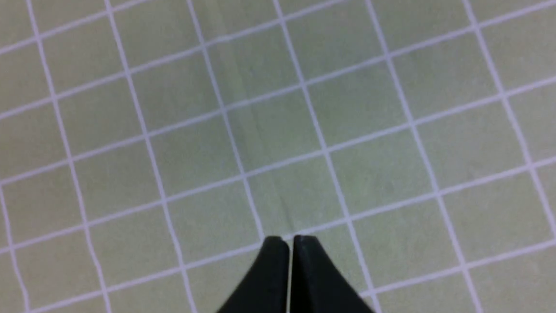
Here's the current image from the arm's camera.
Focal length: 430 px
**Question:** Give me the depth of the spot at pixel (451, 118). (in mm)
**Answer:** 226 mm.

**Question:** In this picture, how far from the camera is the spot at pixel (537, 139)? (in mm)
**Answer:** 220 mm.

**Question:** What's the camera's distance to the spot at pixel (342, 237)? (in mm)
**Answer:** 229 mm.

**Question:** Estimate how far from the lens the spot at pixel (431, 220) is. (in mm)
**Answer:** 223 mm.

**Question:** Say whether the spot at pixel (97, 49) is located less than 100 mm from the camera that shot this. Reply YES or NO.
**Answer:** NO.

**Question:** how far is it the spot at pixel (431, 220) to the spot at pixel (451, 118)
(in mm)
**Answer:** 54 mm.

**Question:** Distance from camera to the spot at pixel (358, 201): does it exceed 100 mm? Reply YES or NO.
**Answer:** YES.

